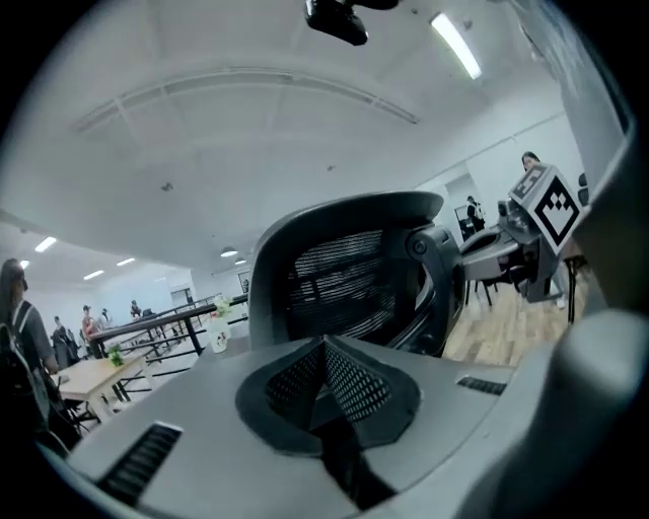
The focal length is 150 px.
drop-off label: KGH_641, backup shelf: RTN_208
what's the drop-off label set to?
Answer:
The drop-off label is KGH_641.
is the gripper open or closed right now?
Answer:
I can't tell for sure, since the jaws aren't clearly visible in this view.
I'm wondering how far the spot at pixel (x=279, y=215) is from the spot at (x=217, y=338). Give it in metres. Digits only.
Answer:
4.00
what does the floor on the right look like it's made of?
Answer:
It looks like light wood or wood-effect planks.
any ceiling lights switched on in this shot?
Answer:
Yes, several are on.
